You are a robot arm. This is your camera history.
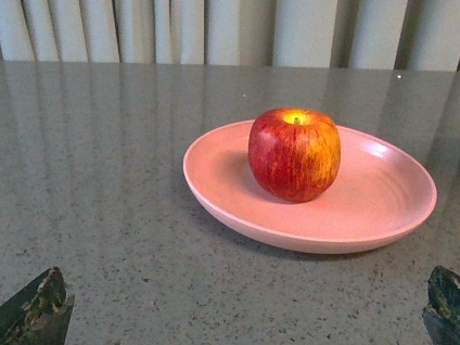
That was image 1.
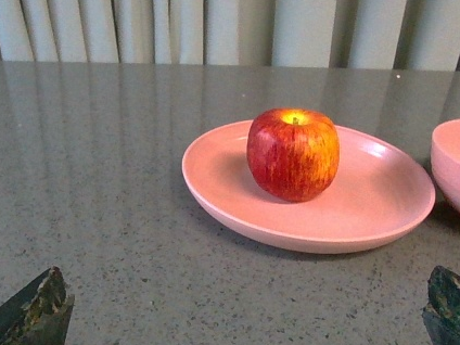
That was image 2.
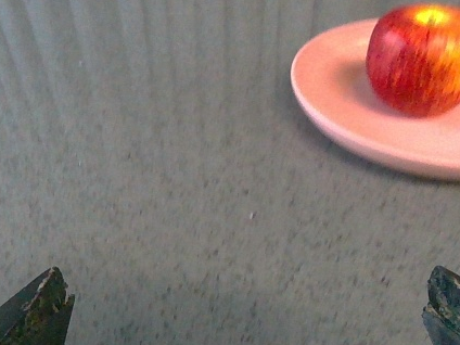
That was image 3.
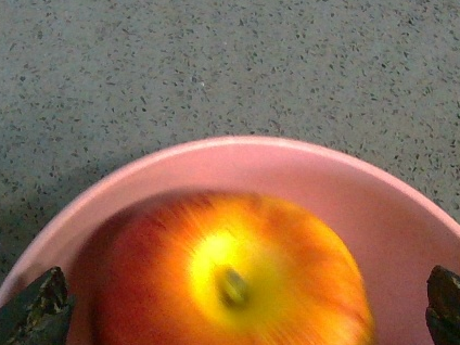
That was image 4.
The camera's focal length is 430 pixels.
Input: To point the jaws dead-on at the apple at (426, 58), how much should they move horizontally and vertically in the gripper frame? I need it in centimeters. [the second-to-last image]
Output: That's 12.9 centimeters right and 0.4 centimeters up.
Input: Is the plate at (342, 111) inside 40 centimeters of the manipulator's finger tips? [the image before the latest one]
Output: Yes
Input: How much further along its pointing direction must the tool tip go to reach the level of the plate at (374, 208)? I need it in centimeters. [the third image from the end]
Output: Approx. 20.0 centimeters.
